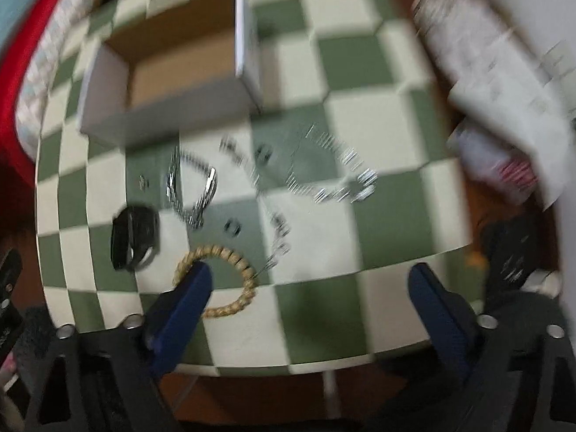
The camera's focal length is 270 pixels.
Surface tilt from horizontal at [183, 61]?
1°
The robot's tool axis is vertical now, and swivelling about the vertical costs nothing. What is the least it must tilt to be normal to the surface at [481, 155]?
60°
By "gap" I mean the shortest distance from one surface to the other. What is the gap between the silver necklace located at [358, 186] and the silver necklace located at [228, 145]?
2 centimeters
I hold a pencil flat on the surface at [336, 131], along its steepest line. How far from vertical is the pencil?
90°
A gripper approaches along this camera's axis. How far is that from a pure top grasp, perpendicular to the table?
9°
